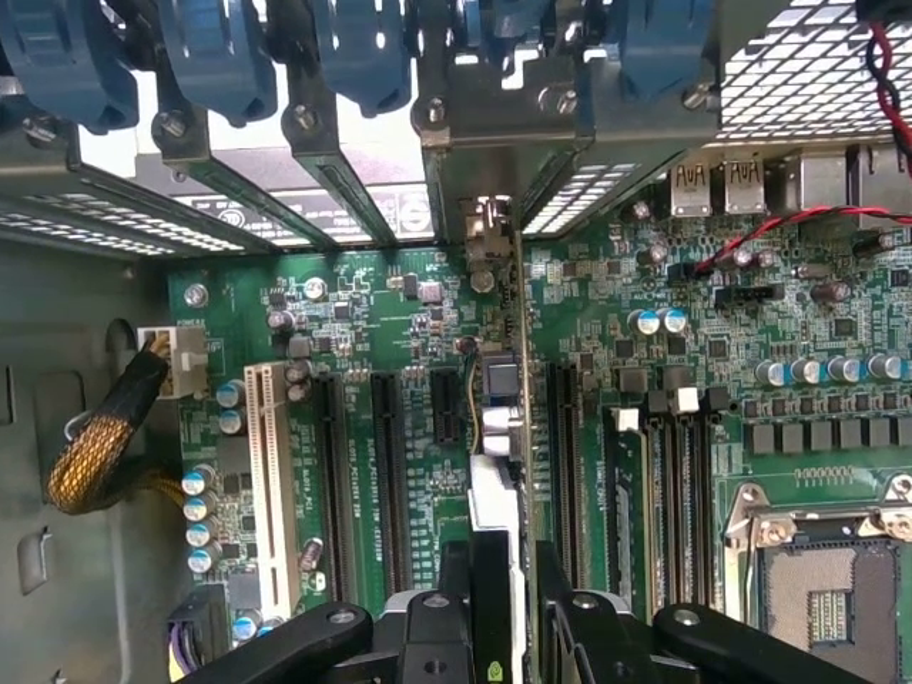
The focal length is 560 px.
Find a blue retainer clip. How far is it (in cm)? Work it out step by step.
Position in the image: (365, 59)
Edges: (321, 61), (409, 50)
Size in pixels = √((409 - 321)² + (61 - 50)²) = 89 px
Real size ≈ 1.2 cm
Depth = focal length × real size / size in pixels = 560 × 1.2 / 89 = 7.6 cm
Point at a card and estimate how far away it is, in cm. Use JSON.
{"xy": [495, 470], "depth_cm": 15.1}
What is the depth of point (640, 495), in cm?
19.7
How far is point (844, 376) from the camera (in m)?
0.193
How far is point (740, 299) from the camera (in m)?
0.192
